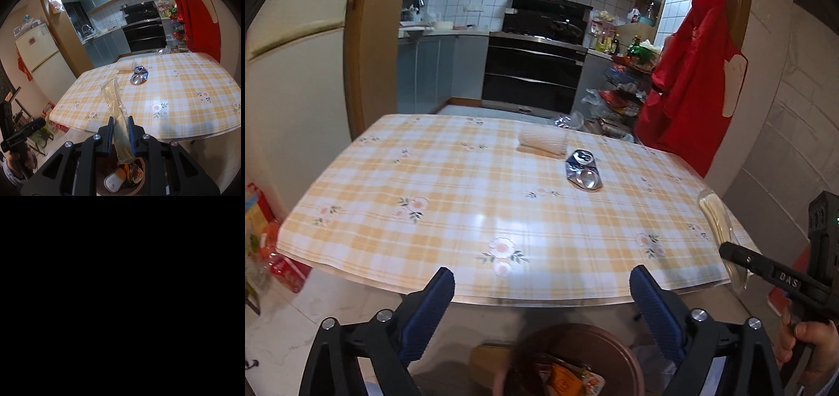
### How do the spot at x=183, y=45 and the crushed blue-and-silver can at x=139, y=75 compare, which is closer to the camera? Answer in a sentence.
Between the crushed blue-and-silver can at x=139, y=75 and the spot at x=183, y=45, the nearer to the camera turns out to be the crushed blue-and-silver can at x=139, y=75.

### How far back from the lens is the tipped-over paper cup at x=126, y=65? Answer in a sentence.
The z-distance from the camera to the tipped-over paper cup at x=126, y=65 is 53.6 cm.

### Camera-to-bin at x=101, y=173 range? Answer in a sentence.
The distance between the lens and the bin at x=101, y=173 is 34.9 cm.

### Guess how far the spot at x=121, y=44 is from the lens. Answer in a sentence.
Along the camera's viewing axis, the spot at x=121, y=44 is 201.6 cm out.

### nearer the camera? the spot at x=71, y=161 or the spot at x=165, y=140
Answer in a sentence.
Measured from the camera, the closer of the spot at x=71, y=161 and the spot at x=165, y=140 is the spot at x=71, y=161.

